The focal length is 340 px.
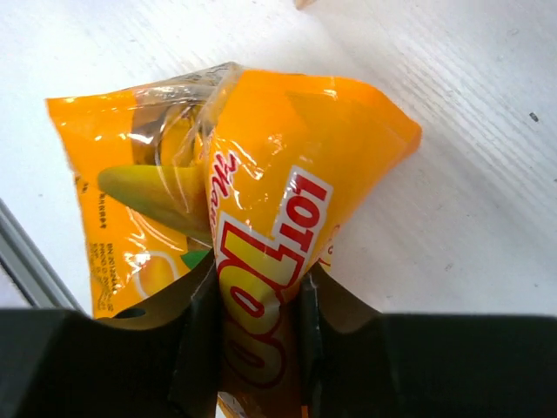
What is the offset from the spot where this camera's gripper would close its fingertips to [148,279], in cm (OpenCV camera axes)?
(-5.1, 1.3, 0.1)

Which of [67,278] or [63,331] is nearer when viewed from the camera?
[63,331]

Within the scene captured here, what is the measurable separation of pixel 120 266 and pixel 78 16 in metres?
0.168

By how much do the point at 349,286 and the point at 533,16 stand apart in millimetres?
140

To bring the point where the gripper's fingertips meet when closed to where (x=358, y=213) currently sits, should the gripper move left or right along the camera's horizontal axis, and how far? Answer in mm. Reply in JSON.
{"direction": "right", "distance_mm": 47}

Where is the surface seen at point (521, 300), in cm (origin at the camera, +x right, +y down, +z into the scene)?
(11.0, 3.9, 15.3)

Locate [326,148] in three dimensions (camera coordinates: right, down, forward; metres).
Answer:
(0.013, -0.018, 0.092)

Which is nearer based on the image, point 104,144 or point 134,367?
point 134,367

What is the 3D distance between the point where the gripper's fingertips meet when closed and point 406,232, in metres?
0.071

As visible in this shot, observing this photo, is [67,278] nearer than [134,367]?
No

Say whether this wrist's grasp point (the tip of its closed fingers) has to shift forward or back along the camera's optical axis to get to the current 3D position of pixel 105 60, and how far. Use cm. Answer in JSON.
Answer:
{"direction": "forward", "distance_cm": 6.1}

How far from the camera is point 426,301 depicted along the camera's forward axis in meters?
0.169

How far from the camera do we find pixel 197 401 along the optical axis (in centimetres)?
7.9

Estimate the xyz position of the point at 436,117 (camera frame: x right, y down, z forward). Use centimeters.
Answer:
(7.1, -4.3, 15.2)

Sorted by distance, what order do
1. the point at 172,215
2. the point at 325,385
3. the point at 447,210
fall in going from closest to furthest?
the point at 325,385 → the point at 172,215 → the point at 447,210

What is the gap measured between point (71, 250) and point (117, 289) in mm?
131

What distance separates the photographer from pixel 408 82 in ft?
0.502

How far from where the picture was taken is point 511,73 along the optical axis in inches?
5.46

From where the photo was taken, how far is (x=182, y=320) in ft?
0.219

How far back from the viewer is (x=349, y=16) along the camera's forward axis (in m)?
0.156

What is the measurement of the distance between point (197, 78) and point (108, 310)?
0.370 ft

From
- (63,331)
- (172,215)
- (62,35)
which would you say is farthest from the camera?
(62,35)

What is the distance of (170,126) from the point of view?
12.5cm

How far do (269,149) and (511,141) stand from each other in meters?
0.114

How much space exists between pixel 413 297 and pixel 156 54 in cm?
19.5

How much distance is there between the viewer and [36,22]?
0.225 metres

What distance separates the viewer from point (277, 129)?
0.093 metres
